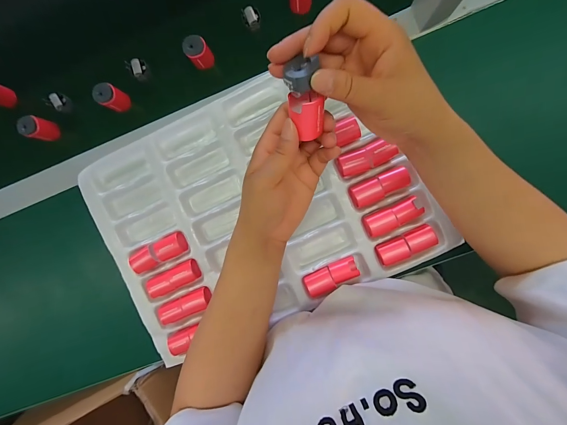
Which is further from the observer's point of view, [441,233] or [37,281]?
[37,281]

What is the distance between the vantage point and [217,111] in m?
0.39

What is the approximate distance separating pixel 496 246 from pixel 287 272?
25.2 centimetres

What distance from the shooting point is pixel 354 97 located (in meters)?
0.21

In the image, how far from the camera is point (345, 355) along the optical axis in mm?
227

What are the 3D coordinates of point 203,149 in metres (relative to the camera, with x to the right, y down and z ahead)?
(-0.116, -0.092, 0.407)

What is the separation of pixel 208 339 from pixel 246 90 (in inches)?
12.61

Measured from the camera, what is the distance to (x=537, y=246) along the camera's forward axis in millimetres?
298

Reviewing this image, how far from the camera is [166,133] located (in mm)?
404

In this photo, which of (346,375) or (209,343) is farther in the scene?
(209,343)

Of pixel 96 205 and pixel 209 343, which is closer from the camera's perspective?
pixel 209 343

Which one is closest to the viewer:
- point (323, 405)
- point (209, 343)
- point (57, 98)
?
point (323, 405)

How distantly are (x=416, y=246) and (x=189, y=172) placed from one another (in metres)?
0.33

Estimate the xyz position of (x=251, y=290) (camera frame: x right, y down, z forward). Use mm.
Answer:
(-34, 82, 296)

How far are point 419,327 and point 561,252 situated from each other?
192 mm

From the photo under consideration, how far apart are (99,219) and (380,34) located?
0.42m

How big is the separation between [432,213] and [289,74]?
272 millimetres

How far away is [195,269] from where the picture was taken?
0.40 meters

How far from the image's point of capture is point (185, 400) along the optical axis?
30.4cm

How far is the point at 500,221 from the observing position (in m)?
0.31

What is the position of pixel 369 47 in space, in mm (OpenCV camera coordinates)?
(65, -126, 213)

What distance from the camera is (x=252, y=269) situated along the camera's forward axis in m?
0.29

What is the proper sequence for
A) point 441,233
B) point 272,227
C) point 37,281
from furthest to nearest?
point 37,281
point 441,233
point 272,227
